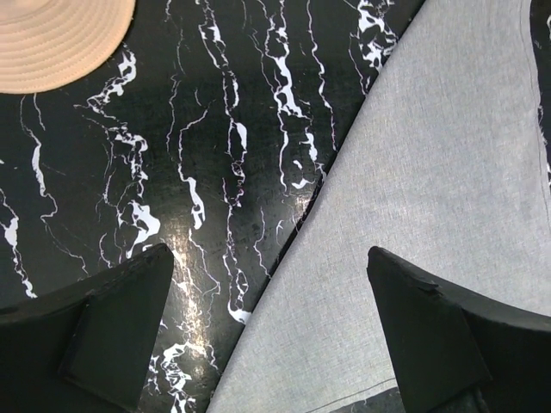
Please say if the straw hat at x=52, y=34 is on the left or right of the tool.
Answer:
Left
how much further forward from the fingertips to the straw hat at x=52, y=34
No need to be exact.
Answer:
Roughly 8 inches
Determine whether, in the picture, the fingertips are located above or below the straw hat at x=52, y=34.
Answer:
Below
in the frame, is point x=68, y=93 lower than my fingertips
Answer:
No
